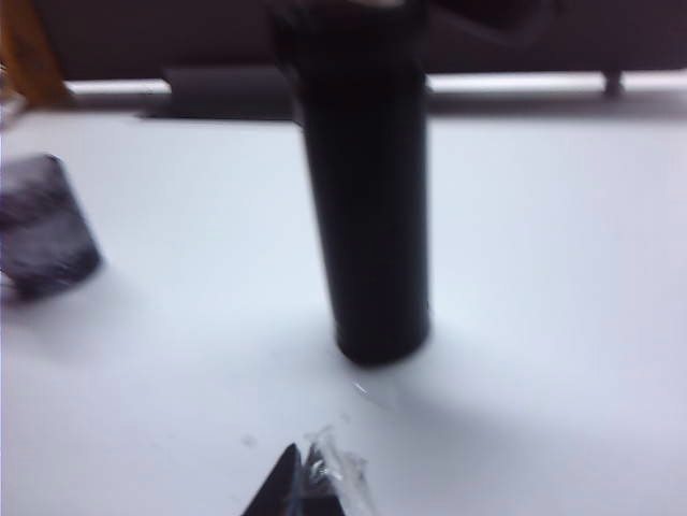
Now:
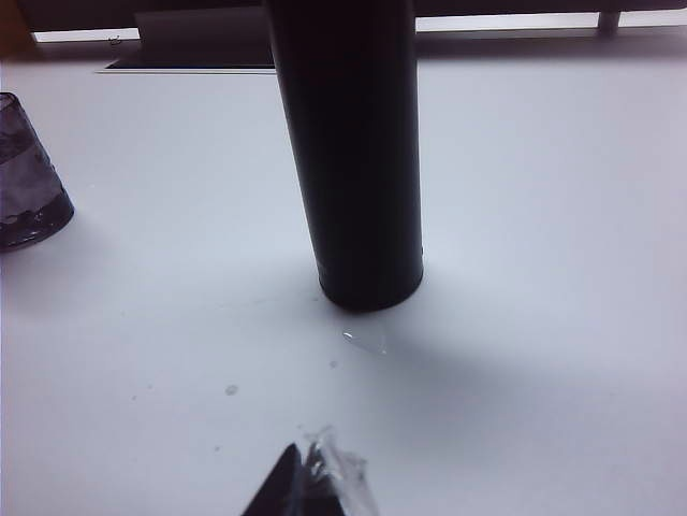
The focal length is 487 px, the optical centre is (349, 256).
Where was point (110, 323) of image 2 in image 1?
[135, 370]
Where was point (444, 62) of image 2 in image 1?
[455, 120]
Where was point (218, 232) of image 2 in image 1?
[238, 283]
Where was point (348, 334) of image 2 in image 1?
[359, 387]
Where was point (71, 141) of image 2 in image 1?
[102, 190]
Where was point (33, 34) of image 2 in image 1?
[68, 84]
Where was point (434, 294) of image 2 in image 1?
[441, 350]
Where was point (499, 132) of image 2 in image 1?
[505, 190]
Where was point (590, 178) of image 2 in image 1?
[592, 239]
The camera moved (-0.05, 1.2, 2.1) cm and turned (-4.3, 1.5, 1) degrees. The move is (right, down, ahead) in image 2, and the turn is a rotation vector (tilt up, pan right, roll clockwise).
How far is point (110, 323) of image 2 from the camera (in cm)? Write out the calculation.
Match in image 1: (135, 370)
Lens distortion: small
Without the rotation = (135, 370) rotated by (4.3, -1.5, -1) degrees = (125, 337)
Shift in x = 125 - 110 = 15 px
Pixels from centre = 125 - 349 = -224 px
Depth = (focal length * move right - pixels from centre * move ahead) / shift = (487 * (-0.05) - (-224) * 2.1) / 15 = (-24.35 - (-470.4)) / 15 = 446.05 / 15 = 29.7 cm
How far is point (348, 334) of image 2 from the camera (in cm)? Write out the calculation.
Match in image 1: (359, 387)
Lens distortion: small
Without the rotation = (359, 387) rotated by (4.3, -1.5, -1) degrees = (348, 348)
Shift in y = 348 - 334 = 14 px
Pixels from centre = 348 - 256 = 92 px
Depth = (focal length * move down - pixels from centre * move ahead) / shift = (487 * 1.2 - 92 * 2.1) / 14 = (584.4 - 193.2) / 14 = 391.2 / 14 = 27.9 cm
